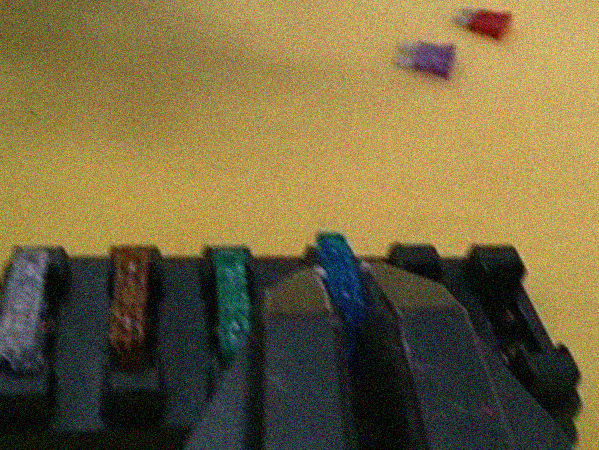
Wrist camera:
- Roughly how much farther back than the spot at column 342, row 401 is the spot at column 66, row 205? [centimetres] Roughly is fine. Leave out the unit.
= 9
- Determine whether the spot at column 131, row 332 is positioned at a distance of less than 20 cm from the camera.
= Yes.
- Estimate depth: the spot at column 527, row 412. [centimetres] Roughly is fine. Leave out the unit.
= 7
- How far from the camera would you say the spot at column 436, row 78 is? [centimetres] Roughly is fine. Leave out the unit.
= 23
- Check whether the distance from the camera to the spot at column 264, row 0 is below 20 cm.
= No.
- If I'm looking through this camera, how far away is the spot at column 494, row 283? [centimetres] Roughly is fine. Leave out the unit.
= 13
